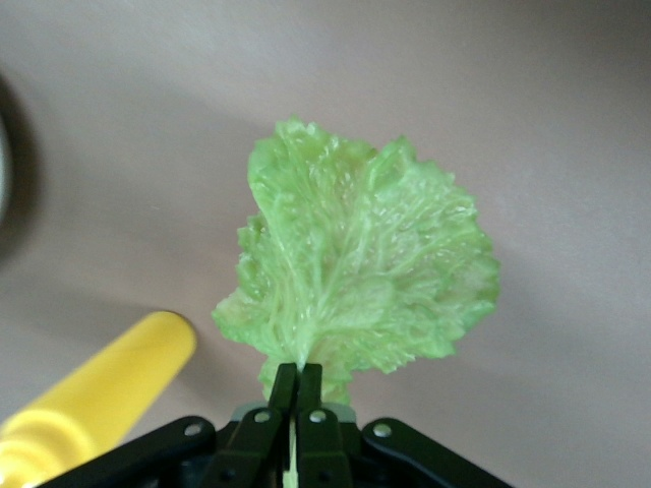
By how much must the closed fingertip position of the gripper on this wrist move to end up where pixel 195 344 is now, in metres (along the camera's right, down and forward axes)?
(-0.098, 0.021, 0.158)

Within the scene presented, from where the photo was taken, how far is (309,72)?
0.887 feet

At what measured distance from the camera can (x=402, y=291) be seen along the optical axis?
5.87 inches

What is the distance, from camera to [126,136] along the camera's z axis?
11.35 inches

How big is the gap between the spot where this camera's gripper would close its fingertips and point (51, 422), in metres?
0.124

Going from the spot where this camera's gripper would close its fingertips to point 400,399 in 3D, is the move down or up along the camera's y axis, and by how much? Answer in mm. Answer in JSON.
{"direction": "down", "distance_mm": 65}

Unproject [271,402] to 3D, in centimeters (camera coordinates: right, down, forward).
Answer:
(-1.9, 5.2, 13.0)

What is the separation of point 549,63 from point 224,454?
0.964 feet

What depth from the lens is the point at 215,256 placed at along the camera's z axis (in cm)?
30.4

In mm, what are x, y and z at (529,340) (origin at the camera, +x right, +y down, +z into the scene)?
(155, 73, 301)

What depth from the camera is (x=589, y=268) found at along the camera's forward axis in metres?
0.286

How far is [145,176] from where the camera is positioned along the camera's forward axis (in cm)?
29.4

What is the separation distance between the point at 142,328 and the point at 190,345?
4.5 cm

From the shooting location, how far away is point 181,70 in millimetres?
276

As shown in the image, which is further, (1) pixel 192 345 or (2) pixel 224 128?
(1) pixel 192 345

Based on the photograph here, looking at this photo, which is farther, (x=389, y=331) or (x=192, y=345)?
(x=192, y=345)

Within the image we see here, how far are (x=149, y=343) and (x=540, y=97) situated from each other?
1.036 ft

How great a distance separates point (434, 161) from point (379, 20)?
0.329ft

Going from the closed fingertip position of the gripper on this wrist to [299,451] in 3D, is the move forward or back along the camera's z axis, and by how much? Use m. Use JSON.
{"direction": "back", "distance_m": 0.064}

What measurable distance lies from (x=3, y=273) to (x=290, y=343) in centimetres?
30.4

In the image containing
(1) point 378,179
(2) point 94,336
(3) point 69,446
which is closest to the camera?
(1) point 378,179

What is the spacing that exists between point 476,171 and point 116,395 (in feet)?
0.883

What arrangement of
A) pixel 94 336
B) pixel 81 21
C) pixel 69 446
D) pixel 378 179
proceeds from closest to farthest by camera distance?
1. pixel 378 179
2. pixel 69 446
3. pixel 81 21
4. pixel 94 336

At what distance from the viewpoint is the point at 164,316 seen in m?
0.305

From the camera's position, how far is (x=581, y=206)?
0.910 ft

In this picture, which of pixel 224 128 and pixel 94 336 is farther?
pixel 94 336

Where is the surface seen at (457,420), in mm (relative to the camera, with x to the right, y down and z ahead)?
(105, 143, 320)
